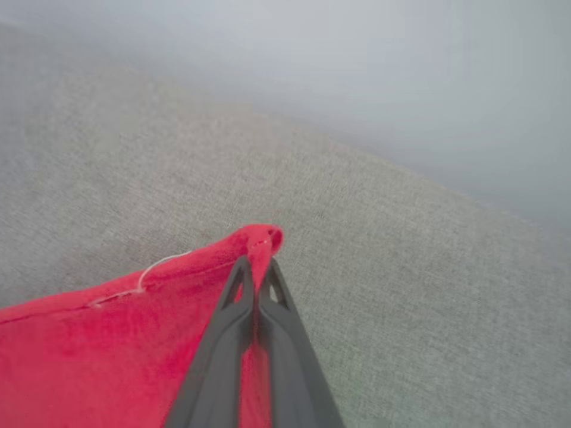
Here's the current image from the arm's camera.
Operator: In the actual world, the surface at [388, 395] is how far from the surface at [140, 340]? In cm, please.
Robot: Best guess: 13.0 centimetres.
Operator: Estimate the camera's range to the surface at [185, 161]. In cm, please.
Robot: Approximately 20.1 centimetres.
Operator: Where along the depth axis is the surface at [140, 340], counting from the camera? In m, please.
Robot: Estimated at 0.136 metres.
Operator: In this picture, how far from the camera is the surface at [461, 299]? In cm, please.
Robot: Maybe 18.7 centimetres.
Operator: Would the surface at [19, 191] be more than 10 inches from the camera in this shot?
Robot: No.
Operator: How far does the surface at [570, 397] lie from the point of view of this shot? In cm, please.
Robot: It's roughly 17.4 centimetres from the lens.
